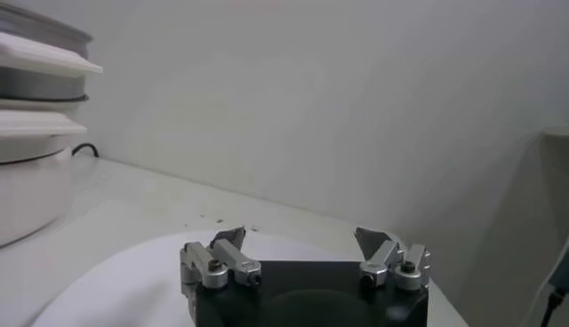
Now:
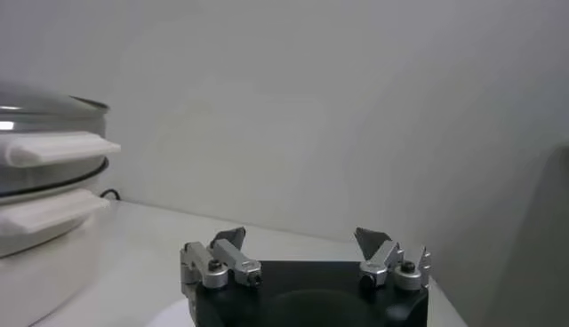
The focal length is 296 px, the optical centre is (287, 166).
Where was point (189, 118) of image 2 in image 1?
[178, 77]
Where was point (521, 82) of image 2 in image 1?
[509, 65]
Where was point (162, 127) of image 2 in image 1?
[148, 84]
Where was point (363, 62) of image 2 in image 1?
[359, 32]
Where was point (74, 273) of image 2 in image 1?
[42, 205]
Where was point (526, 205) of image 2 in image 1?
[504, 188]
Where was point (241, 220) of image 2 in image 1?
[223, 187]
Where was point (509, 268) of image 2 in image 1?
[483, 250]
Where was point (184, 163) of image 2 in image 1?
[169, 123]
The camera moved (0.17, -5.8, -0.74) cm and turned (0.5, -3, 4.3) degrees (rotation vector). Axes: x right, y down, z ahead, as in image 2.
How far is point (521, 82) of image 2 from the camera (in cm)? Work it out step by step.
In image 1: (509, 65)
Lens distortion: small
Without the rotation = (509, 65) rotated by (-0.5, 3, -4.3) degrees = (525, 46)
Shift in y = 46 − 82 = -36 px
Pixels from centre = 46 − 166 = -120 px
Depth = (focal length × move down − pixels from centre × move ahead) ÷ shift = (296 × (-5.8) − (-120) × (-0.74)) ÷ (-36) = (-1716.8 − 88.8) ÷ (-36) = -1805.6 ÷ (-36) = 50.2 cm
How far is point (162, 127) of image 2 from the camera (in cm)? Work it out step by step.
In image 1: (148, 84)
Lens distortion: small
Without the rotation = (148, 84) rotated by (-0.5, 3, -4.3) degrees = (161, 98)
Shift in y = 98 − 127 = -29 px
Pixels from centre = 98 − 166 = -68 px
Depth = (focal length × move down − pixels from centre × move ahead) ÷ shift = (296 × (-5.8) − (-68) × (-0.74)) ÷ (-29) = (-1716.8 − 50.32) ÷ (-29) = -1767.12 ÷ (-29) = 60.9 cm
